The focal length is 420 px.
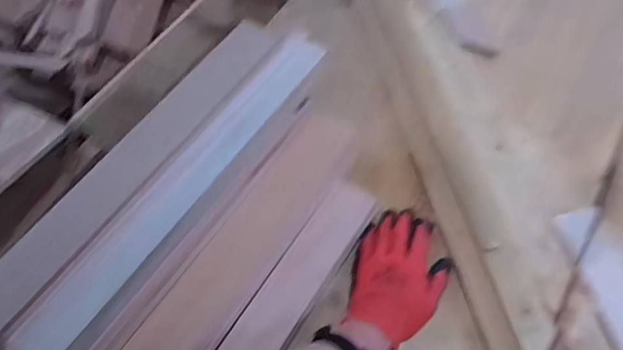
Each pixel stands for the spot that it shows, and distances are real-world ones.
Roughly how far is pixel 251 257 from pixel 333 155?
0.172 m

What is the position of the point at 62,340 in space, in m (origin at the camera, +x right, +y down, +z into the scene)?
(-0.224, 0.150, 0.387)

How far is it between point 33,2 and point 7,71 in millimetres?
211

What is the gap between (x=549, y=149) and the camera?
2.016ft

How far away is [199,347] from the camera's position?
454mm

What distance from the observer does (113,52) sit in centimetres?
106.7

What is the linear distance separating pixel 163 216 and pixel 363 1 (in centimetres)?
57.7

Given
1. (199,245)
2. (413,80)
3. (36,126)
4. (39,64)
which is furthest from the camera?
(39,64)

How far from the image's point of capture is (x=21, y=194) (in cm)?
87.6

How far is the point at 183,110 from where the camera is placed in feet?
1.559

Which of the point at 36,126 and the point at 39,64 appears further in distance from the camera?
the point at 39,64

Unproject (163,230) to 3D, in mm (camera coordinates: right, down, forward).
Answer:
(-146, 55, 426)

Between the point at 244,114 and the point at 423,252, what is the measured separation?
27.4 cm

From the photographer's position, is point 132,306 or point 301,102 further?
point 301,102

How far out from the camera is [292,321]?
500 millimetres

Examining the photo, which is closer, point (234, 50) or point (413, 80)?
point (234, 50)

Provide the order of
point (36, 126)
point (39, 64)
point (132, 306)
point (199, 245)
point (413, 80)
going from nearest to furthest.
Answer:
point (132, 306), point (199, 245), point (413, 80), point (36, 126), point (39, 64)

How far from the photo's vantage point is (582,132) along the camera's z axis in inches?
24.65

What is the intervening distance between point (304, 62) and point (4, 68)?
1047 mm

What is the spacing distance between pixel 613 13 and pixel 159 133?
75.6 centimetres

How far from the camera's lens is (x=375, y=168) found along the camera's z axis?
0.618 metres

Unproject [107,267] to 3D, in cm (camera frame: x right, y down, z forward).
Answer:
(-19.3, 8.9, 40.8)

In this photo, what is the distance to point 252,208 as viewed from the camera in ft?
1.695
